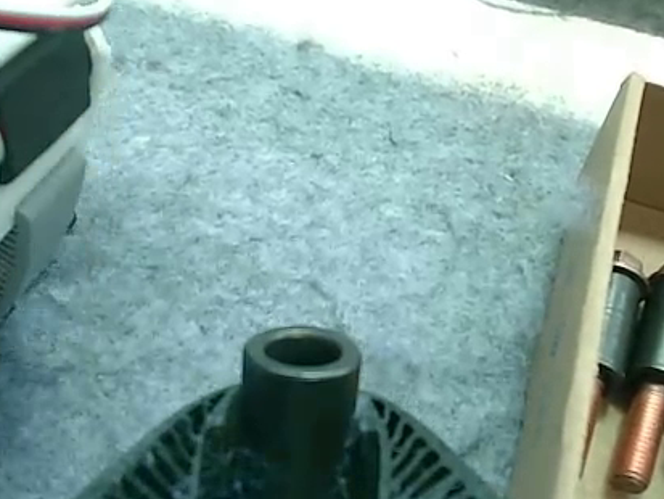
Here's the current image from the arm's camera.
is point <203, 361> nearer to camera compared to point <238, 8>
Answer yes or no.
yes

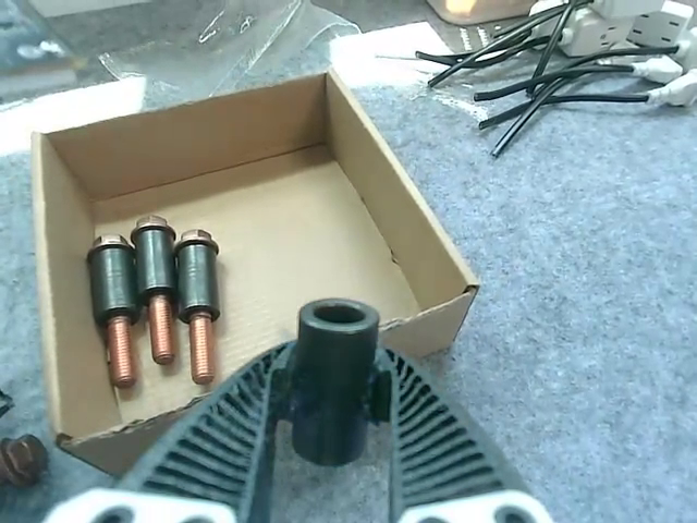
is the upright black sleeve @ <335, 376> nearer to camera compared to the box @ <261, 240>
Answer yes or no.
yes

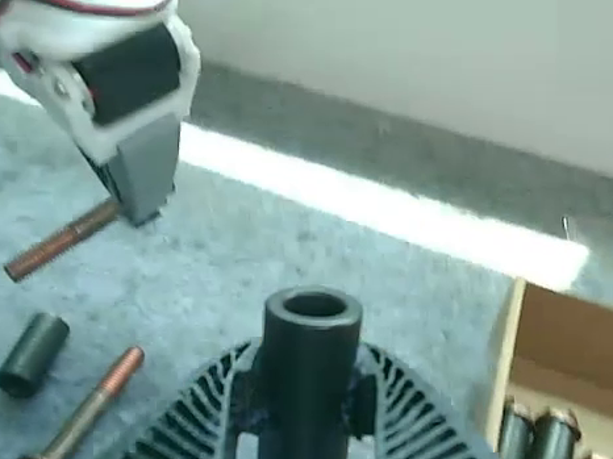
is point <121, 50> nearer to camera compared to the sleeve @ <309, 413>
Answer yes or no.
no

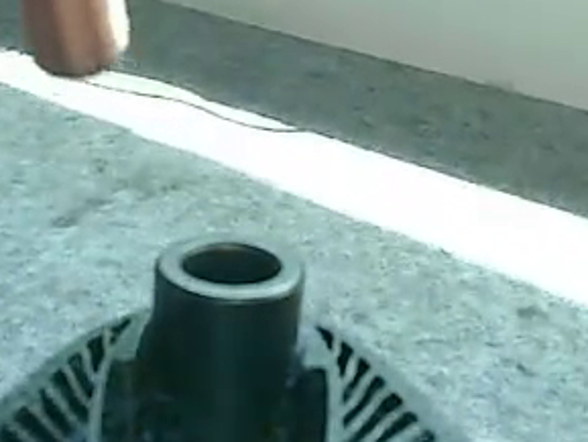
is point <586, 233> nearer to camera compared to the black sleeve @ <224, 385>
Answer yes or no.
no

